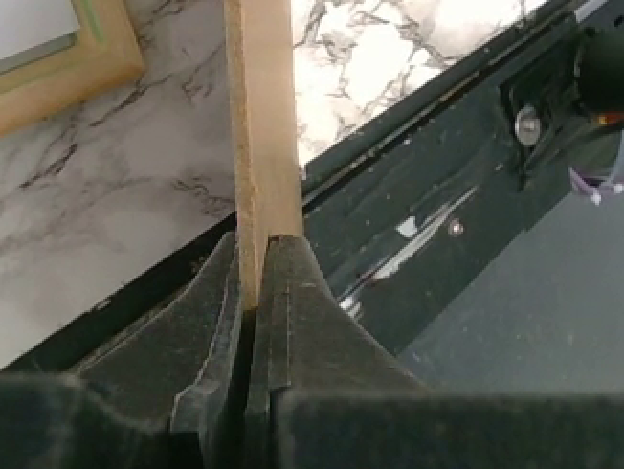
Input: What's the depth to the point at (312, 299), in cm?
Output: roughly 10.5 centimetres
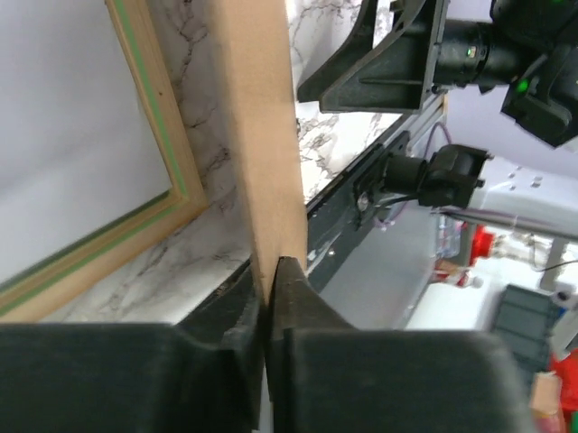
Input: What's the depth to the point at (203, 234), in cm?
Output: roughly 30.8 centimetres
